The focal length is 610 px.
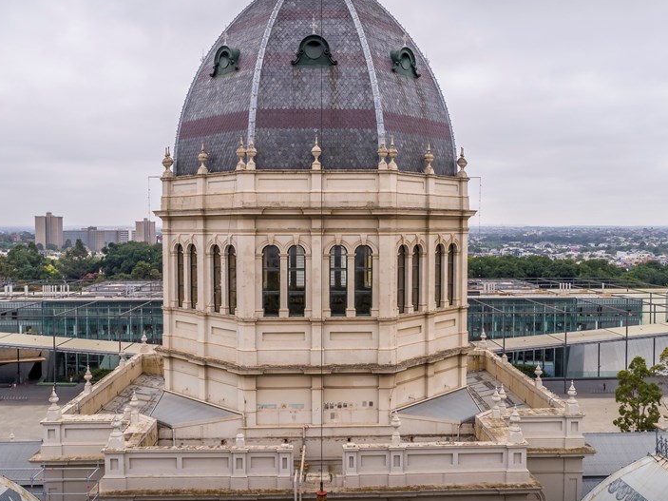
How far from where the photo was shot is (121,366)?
36.7m

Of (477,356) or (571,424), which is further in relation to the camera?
(477,356)

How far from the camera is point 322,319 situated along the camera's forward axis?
91.2ft

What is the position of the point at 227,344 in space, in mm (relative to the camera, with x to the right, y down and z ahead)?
(-5018, 4434, 28671)

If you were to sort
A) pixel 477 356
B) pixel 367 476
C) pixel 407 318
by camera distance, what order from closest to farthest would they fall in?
pixel 367 476 < pixel 407 318 < pixel 477 356

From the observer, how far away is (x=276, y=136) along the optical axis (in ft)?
93.3

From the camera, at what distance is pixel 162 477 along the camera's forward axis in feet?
81.4

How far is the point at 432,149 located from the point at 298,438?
614 inches

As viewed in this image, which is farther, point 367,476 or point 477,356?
point 477,356

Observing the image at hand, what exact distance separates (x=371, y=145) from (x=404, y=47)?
647 cm

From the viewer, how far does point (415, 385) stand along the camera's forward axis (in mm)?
29770

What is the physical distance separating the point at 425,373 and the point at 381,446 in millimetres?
6127

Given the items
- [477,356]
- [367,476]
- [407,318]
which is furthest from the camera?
[477,356]

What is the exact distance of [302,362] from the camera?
27904 millimetres

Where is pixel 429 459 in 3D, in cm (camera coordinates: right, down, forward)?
(393, 864, 2501)

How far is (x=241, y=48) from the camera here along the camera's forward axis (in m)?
30.7

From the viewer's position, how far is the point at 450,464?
985 inches

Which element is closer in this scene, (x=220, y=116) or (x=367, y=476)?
(x=367, y=476)

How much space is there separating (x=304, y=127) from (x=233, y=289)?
8.33m

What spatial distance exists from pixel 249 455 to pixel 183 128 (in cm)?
1700

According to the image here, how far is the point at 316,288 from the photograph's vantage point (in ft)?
91.0

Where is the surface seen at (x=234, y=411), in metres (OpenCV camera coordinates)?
(-4.68, 7.53, 28.51)

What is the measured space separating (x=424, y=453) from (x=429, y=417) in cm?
370
